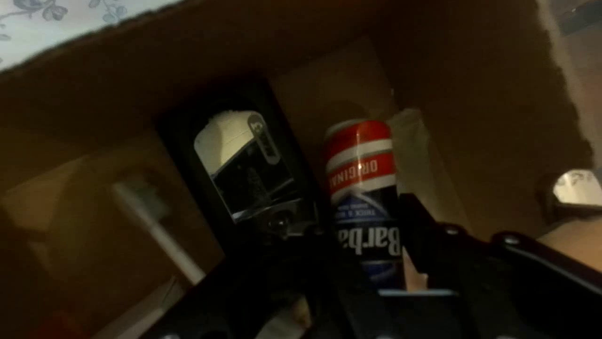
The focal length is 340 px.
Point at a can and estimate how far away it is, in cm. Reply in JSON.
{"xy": [360, 164], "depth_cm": 14.9}
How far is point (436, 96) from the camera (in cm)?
16.7
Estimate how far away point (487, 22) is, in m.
0.123
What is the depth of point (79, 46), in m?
0.081
